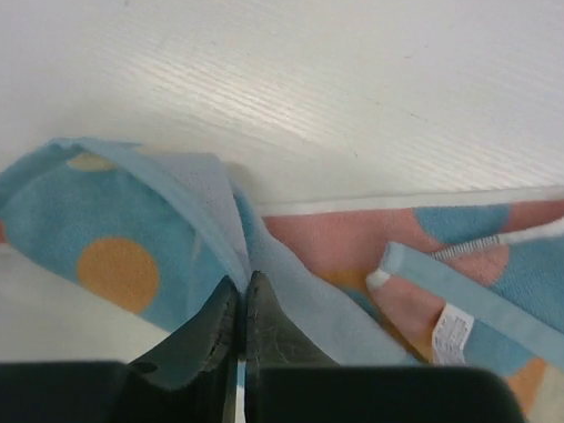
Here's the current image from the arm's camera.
depth reading for point (198, 217) (mm) = 151
range point (198, 217) to point (209, 208) (mm) = 11
viewer distance to point (230, 33) (mm) = 232
point (209, 208) vs point (537, 350) nearer camera = point (209, 208)
Euclidean point (537, 350)–point (408, 101) (mm) = 138
